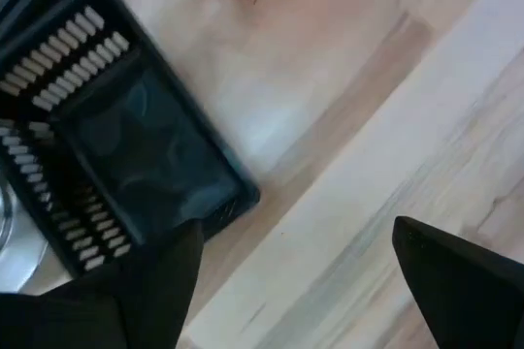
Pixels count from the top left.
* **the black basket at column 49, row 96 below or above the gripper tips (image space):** above
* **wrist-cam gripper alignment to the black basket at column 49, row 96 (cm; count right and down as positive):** -16, -4
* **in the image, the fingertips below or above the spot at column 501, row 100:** below
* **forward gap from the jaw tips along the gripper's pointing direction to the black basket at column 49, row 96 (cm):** 12
